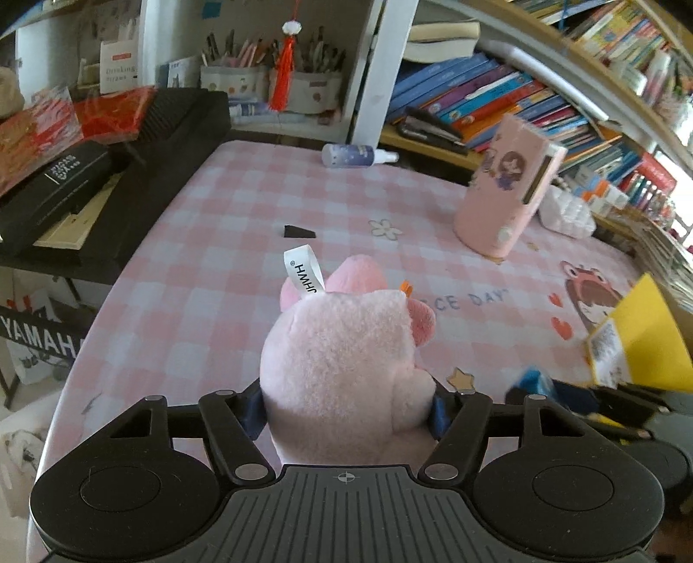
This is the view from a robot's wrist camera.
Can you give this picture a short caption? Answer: Gripper holding a soft toy over a cluttered desk
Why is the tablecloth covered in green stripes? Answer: It isn't striped green; it has a pink and white checked pattern.
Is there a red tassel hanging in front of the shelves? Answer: Yes, a red tassel hangs near the pen holders at the top.
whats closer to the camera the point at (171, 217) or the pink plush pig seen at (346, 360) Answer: Pretty sure it's the pink plush pig seen at (346, 360).
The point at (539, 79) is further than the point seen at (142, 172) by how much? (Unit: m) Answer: I'd say 0.14 m.
